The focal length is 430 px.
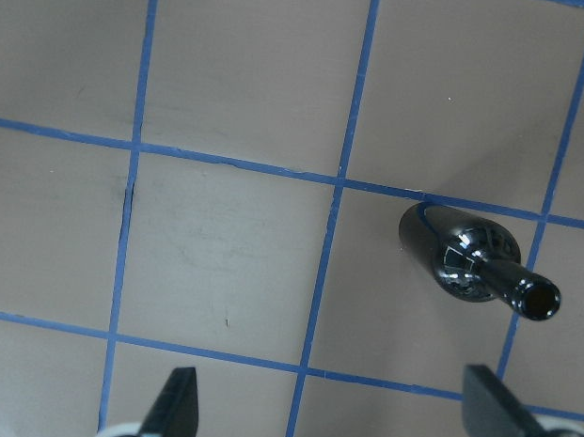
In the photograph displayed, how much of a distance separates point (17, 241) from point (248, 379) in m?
0.33

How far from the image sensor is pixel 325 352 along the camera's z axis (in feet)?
1.76

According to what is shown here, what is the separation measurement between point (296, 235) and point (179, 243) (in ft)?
0.46

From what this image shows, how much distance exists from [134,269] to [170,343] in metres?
0.10

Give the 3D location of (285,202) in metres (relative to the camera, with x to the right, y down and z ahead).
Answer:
(-0.008, -0.019, 0.511)

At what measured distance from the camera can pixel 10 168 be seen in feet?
1.69

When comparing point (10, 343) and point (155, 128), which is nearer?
point (155, 128)

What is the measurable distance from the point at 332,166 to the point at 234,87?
143 millimetres

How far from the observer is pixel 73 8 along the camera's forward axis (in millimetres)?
484

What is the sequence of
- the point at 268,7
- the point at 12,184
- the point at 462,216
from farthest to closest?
the point at 12,184, the point at 268,7, the point at 462,216

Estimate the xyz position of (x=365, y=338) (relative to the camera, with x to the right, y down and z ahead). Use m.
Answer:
(0.090, 0.148, 0.533)

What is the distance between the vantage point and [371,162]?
501 millimetres

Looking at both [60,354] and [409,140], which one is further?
[60,354]

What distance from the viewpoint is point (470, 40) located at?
1.569 ft

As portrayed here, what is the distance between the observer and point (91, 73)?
0.49 metres

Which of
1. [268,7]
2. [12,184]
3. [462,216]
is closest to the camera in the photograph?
[462,216]

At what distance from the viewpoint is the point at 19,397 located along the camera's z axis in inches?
21.98

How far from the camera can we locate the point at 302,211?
51.2 cm

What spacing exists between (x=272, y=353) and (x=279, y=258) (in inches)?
4.77

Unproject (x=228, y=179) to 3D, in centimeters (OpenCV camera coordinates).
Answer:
(-7.4, -4.6, 50.9)

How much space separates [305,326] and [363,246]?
122 mm

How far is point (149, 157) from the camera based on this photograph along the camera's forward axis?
1.665 ft

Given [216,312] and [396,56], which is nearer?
[396,56]
